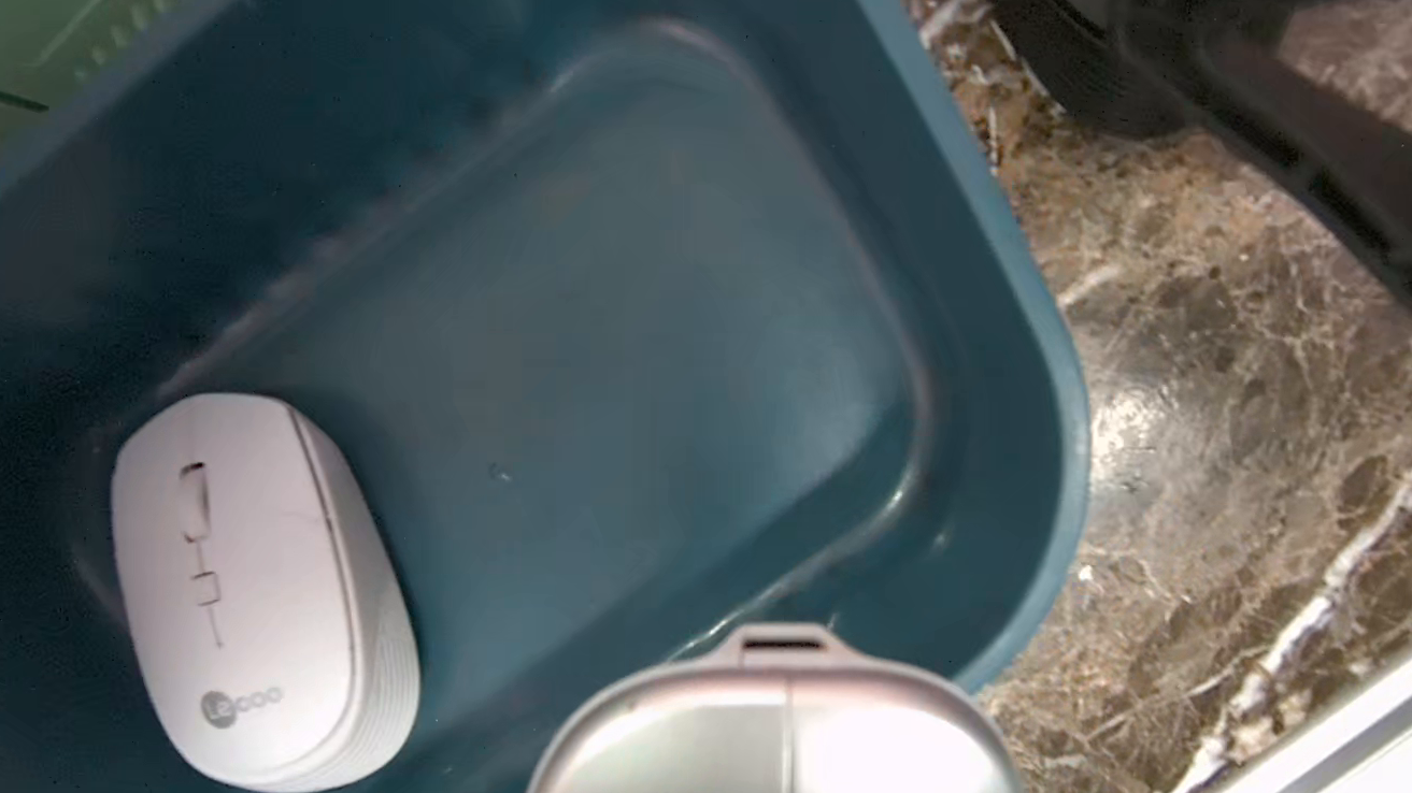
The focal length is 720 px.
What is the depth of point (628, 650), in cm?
19.8
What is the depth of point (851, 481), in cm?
19.0
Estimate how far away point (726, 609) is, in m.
0.20
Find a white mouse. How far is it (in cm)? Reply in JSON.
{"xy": [262, 593], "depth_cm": 17.3}
